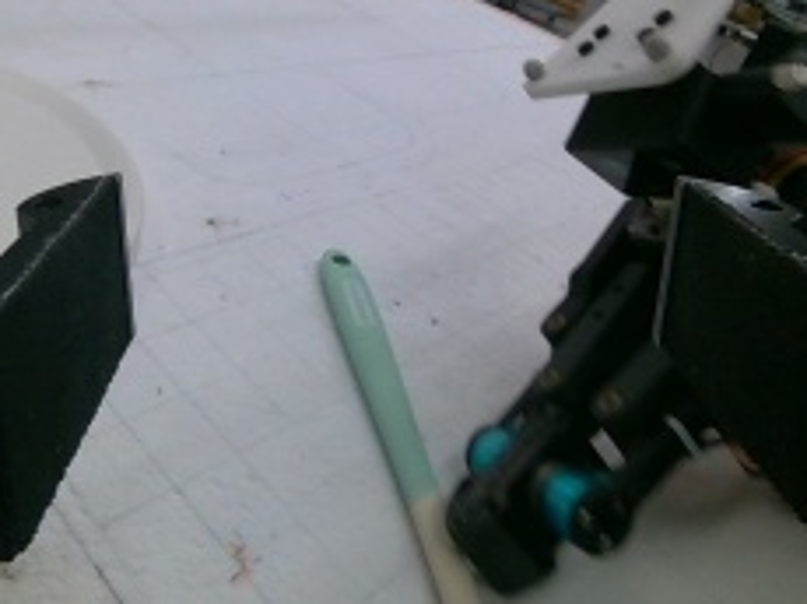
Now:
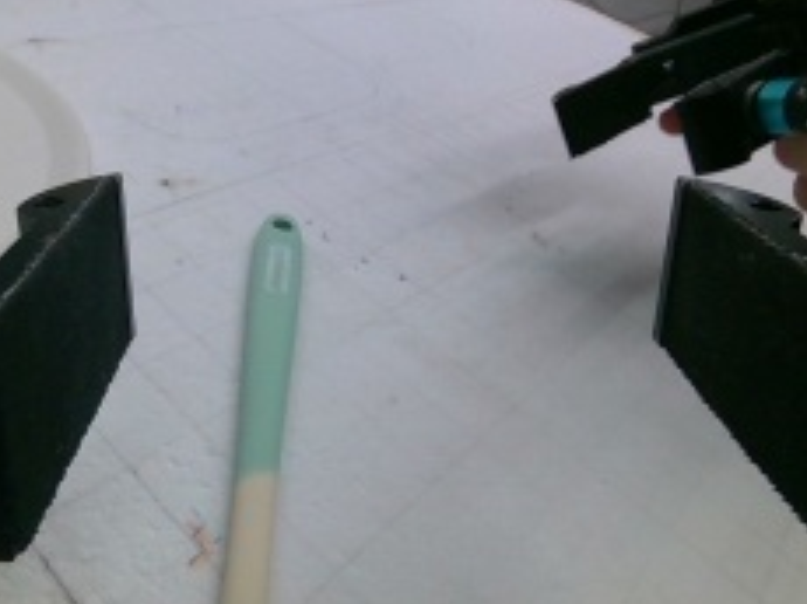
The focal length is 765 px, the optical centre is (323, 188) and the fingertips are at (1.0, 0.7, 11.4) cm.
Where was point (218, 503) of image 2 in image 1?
[258, 526]
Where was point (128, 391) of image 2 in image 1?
[175, 416]
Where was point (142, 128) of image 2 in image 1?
[189, 169]
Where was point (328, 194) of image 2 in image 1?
[364, 239]
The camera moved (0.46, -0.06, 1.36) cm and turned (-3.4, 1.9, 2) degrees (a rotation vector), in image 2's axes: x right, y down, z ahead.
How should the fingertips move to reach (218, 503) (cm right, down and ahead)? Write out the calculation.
Same point in image 1: (258, 526)
Lens distortion: small
Without the rotation = (258, 526) rotated by (3.4, -1.9, -2) degrees = (245, 476)
Parallax in x = 245 − 218 = 27 px
Pixels from centre = 245 − 323 = -78 px
Depth = (focal length × move right − pixels from centre × move ahead) ÷ parallax = (765 × 0.46 − (-78) × 1.36) ÷ 27 = (351.9 − (-106.08)) ÷ 27 = 457.98 ÷ 27 = 17.0 cm
Right of the camera = (x − centre x) × depth ÷ focal length = (218 − 323) × 17.0 ÷ 765 = -2.3 cm
Down from the camera = (y − centre y) × depth ÷ focal length = (503 − 188) × 17.0 ÷ 765 = 7.0 cm
Offset = (right, down, depth) − fingertips = (-2.3, 7.0, 17.0) − (1.0, 0.7, 11.4) = (-3.3, 6.3, 5.6) cm
Would closing now pinch that exact spot? no
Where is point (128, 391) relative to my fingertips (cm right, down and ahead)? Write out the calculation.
Same point in image 1: (175, 416)
Lens distortion: small
Without the rotation = (175, 416) rotated by (3.4, -1.9, -2) degrees = (158, 374)
Parallax in x = 158 − 128 = 30 px
Pixels from centre = 158 − 323 = -165 px
Depth = (focal length × move right − pixels from centre × move ahead) ÷ parallax = (765 × 0.46 − (-165) × 1.36) ÷ 30 = (351.9 − (-224.4)) ÷ 30 = 576.3 ÷ 30 = 19.2 cm
Right of the camera = (x − centre x) × depth ÷ focal length = (128 − 323) × 19.2 ÷ 765 = -4.9 cm
Down from the camera = (y − centre y) × depth ÷ focal length = (391 − 188) × 19.2 ÷ 765 = 5.1 cm
Offset = (right, down, depth) − fingertips = (-4.9, 5.1, 19.2) − (1.0, 0.7, 11.4) = (-5.9, 4.4, 7.8) cm
Would closing now pinch that exact spot? no
